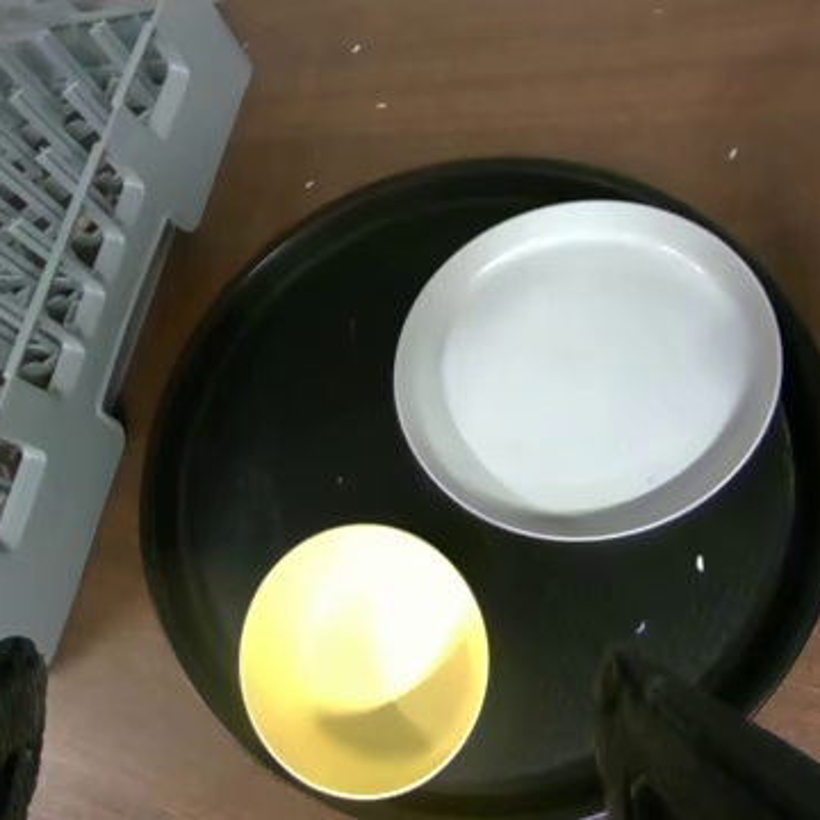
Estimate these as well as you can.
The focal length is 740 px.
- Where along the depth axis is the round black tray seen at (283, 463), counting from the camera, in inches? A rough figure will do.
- 17 in
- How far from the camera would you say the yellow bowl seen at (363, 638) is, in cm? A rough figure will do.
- 38 cm
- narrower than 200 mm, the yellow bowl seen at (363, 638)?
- yes
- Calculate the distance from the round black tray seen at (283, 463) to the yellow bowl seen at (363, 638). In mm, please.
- 115 mm
